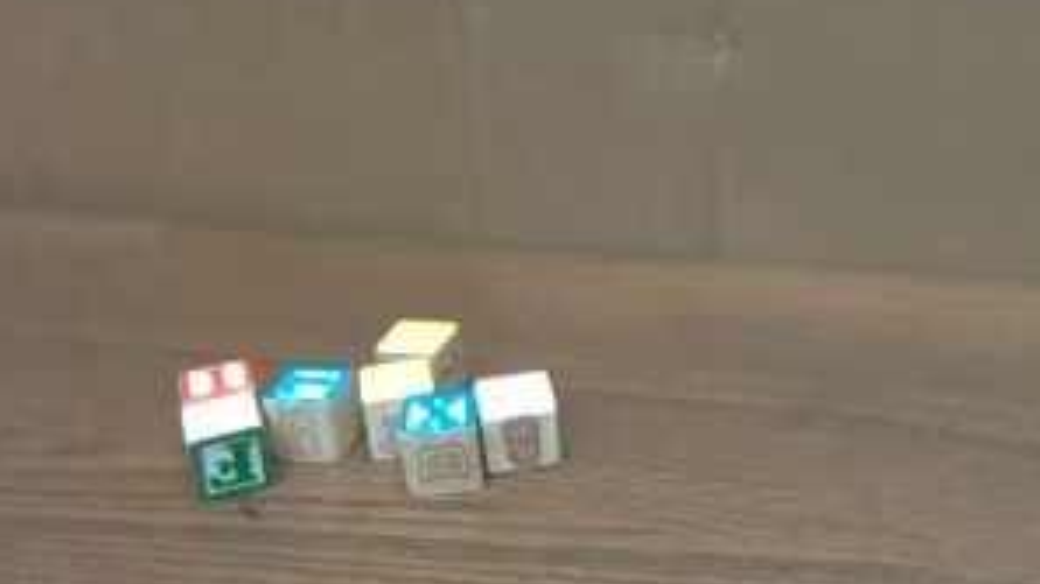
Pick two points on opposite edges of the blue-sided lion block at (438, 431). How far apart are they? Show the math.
True span: about 4.0 cm
Endpoints: (436, 394), (444, 496)
Span in the image = sqrt((444 - 436)^2 + (496 - 394)^2) = 102 px
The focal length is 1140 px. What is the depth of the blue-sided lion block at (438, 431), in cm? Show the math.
Depth = focal length * true span / span in the image = 1140 * 4.0 / 102 = 44.7 cm
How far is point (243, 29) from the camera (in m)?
0.710
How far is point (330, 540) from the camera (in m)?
0.433
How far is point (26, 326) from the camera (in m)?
0.631
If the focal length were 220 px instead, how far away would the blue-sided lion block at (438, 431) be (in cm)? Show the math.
Depth = focal length * true span / span in the image = 220 * 4.0 / 102 = 8.6 cm
